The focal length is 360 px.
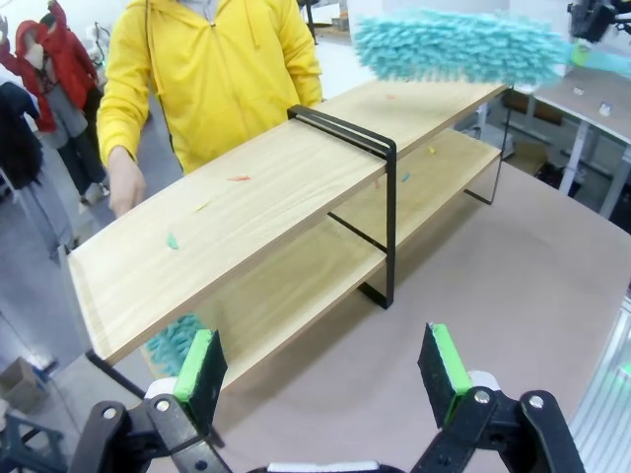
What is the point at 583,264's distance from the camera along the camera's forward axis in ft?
2.18

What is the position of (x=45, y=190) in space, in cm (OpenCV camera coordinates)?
(-169.2, -32.1, 178.1)

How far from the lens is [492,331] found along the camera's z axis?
0.61 metres

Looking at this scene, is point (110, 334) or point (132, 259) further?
point (132, 259)

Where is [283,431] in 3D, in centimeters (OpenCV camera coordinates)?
(-5.4, 32.0, 54.6)

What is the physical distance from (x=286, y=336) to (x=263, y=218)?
0.19m

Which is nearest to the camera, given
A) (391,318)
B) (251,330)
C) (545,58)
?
(545,58)

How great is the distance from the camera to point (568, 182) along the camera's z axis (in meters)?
1.45

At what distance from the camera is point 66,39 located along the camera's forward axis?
5.442 ft

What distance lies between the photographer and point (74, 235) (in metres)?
2.15

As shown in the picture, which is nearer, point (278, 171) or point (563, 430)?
point (563, 430)

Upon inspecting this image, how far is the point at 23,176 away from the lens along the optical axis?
156.7 cm

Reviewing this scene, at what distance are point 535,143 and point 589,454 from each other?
2.14 metres

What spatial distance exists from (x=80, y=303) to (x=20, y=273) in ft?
8.61

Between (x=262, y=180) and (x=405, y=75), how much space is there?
0.25 meters

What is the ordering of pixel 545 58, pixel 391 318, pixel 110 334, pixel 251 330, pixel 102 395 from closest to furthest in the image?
pixel 110 334 → pixel 545 58 → pixel 251 330 → pixel 391 318 → pixel 102 395

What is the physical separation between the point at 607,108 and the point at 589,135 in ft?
2.02

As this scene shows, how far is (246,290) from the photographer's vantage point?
1.848 feet

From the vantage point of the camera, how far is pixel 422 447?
0.49 metres

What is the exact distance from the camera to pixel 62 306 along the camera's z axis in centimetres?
178.9

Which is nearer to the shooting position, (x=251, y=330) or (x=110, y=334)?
(x=110, y=334)

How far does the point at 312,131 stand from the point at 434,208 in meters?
0.27

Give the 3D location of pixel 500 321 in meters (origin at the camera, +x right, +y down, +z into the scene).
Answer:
(0.359, 0.155, 0.620)
